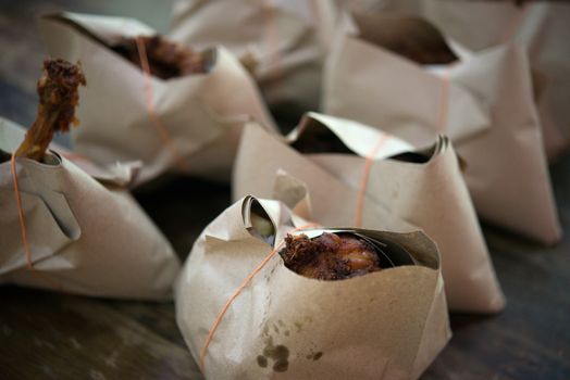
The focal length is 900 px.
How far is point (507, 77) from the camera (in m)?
0.555
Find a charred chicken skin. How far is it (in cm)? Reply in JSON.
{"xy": [330, 256], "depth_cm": 42.4}
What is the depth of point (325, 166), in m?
0.508
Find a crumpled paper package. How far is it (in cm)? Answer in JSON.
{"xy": [383, 195], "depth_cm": 49.0}
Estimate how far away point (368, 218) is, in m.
0.492
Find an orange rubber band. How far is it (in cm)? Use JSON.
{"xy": [237, 293], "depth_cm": 44.1}
